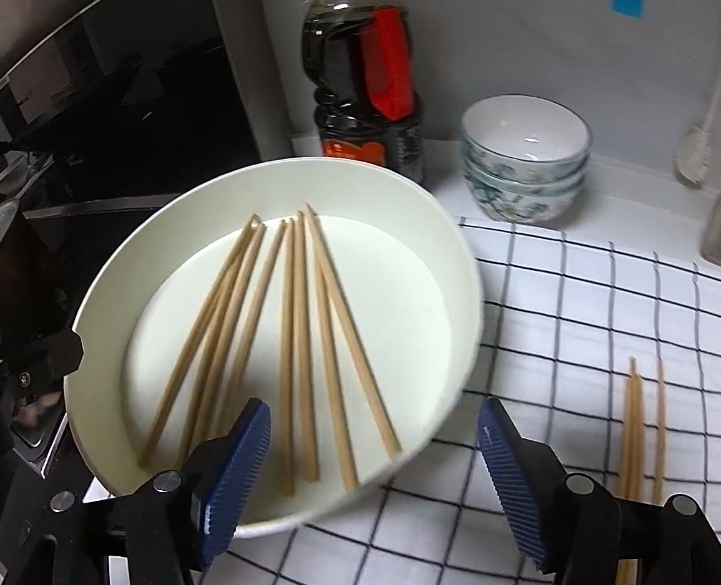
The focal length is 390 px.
chopsticks visible? True or false? True
Assess if point (227,561) is at a larger distance from the camera than the checked cloth seen at (685,329). True or false? False
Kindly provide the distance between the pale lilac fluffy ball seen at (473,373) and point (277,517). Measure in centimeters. This photo doesn't show any pale lilac fluffy ball.
